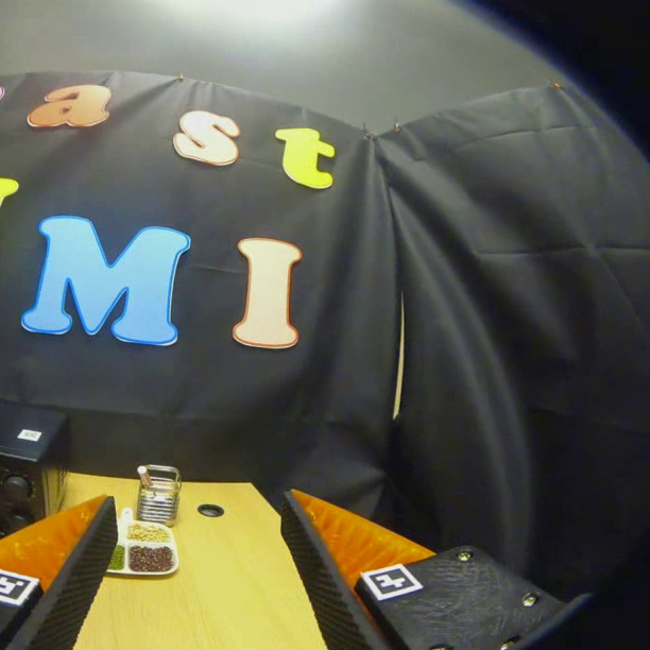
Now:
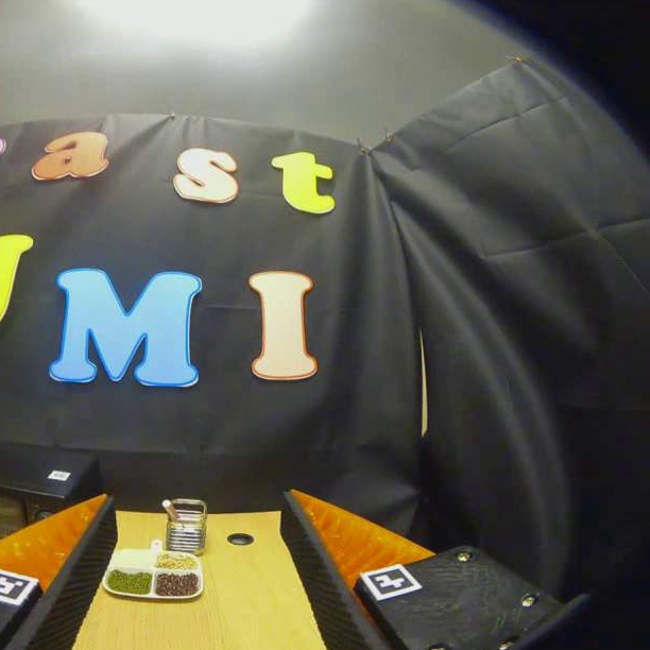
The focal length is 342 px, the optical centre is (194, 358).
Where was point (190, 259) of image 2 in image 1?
[181, 217]
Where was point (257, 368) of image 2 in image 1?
[238, 333]
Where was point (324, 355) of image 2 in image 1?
[306, 327]
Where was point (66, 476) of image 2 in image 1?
[37, 436]
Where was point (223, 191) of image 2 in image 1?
[222, 154]
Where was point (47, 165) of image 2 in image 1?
[44, 113]
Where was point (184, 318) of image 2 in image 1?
[168, 275]
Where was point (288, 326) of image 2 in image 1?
[273, 294]
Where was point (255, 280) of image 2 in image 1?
[244, 245]
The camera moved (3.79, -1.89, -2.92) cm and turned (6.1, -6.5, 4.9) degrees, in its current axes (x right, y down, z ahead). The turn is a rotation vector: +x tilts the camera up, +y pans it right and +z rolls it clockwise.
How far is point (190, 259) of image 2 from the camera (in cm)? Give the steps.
In image 1: (181, 217)
Lens distortion: too large to triangulate
Depth by eye: about 79.4 cm
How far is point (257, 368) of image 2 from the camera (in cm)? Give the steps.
In image 1: (238, 333)
Lens distortion: small
Corrected for the turn = (238, 333) rotated by (-6.1, 6.5, -4.9) degrees = (277, 364)
Disparity in x = 277 - 257 = 20 px
Pixels from centre = 277 - 194 = 83 px
Depth = (focal length * move right - pixels from centre * move ahead) / disparity = (342 * 3.79 - 83 * (-2.92)) / 20 = (1296.18 - (-242.36)) / 20 = 1538.54 / 20 = 76.9 cm
